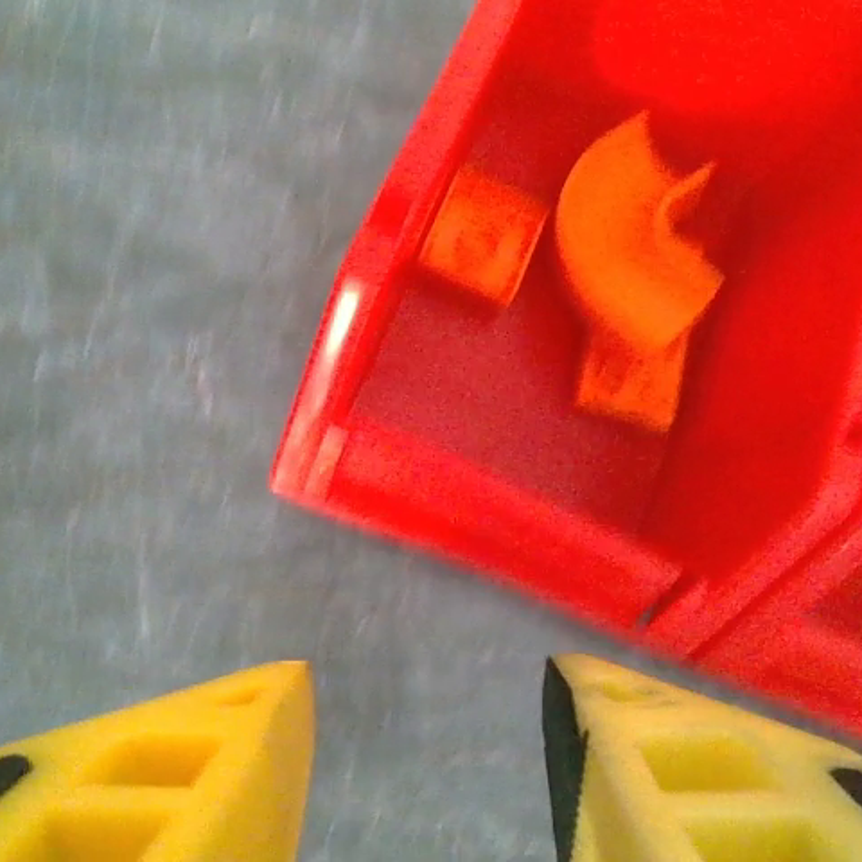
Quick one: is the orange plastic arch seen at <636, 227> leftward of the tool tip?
No

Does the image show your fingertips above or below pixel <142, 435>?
The fingertips appear below pixel <142, 435> in the image.

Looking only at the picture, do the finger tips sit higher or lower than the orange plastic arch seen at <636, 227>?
In the picture, the finger tips appear lower than the orange plastic arch seen at <636, 227>.

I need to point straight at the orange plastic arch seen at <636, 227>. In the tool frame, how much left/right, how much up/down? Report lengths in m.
To line the gripper up with the orange plastic arch seen at <636, 227> in its own frame, it should move 0.066 m right and 0.035 m up.

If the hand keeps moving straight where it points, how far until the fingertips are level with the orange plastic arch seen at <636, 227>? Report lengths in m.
The along-axis distance from the fingertips to the orange plastic arch seen at <636, 227> works out to 0.155 m.

